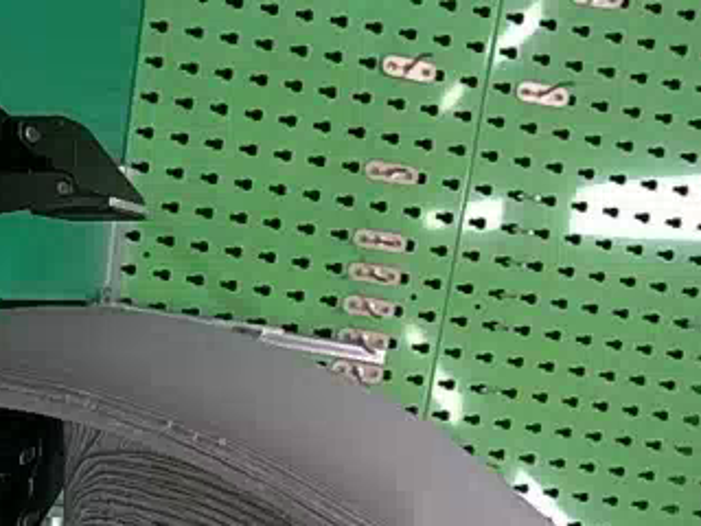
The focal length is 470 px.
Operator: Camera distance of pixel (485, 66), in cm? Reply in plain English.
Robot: Looking through the camera, pixel (485, 66) is about 69.1 cm away.
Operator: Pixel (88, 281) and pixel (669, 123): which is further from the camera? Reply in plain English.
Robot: Between pixel (88, 281) and pixel (669, 123), the more distant from the lens is pixel (669, 123).
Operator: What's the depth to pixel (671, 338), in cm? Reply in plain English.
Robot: The camera sees pixel (671, 338) at a depth of 74.6 cm.
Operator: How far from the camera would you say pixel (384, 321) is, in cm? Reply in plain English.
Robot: The range from the camera to pixel (384, 321) is 71.2 cm.
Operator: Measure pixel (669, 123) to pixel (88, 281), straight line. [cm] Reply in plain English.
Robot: The straight-line distance between pixel (669, 123) and pixel (88, 281) is 86.3 cm.
